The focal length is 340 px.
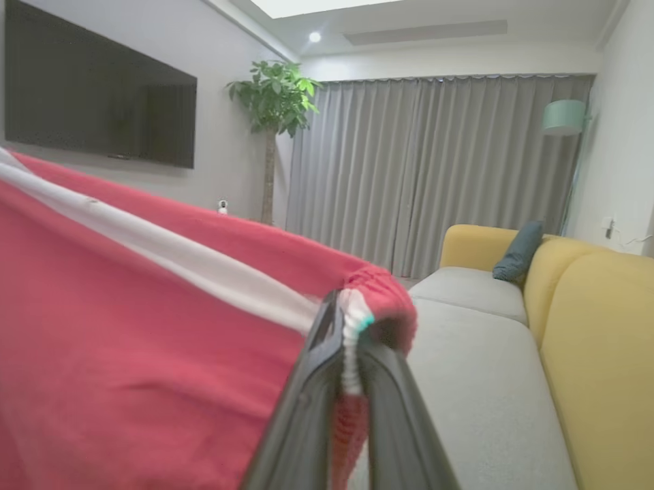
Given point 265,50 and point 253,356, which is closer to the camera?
point 253,356

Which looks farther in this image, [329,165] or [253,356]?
[329,165]

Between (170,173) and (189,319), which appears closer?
(189,319)

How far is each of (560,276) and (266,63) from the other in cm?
313.8

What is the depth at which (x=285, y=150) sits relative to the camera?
413.2cm

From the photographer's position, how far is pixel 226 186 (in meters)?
3.377

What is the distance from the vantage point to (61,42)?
2010 millimetres

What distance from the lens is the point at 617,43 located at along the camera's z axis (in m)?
2.277

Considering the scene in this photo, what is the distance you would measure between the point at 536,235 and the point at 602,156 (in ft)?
2.650

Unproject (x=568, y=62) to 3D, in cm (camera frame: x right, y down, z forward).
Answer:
(212.8, -161.4, 289.7)

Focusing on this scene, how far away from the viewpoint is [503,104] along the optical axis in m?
3.196

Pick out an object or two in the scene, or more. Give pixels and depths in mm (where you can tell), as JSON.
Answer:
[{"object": "garment", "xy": [116, 327]}, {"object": "grey seat", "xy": [490, 381], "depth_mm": 731}, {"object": "dark teal pillow", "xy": [518, 251], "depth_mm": 2032}]

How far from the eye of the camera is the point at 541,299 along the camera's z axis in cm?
133.8

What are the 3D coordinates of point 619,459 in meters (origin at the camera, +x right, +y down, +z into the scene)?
(0.420, 0.307, 0.419)

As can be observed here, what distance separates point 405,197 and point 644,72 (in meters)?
2.209

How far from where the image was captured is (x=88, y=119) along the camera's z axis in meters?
2.185

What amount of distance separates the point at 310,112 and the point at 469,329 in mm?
3516

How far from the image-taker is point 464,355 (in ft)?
2.794
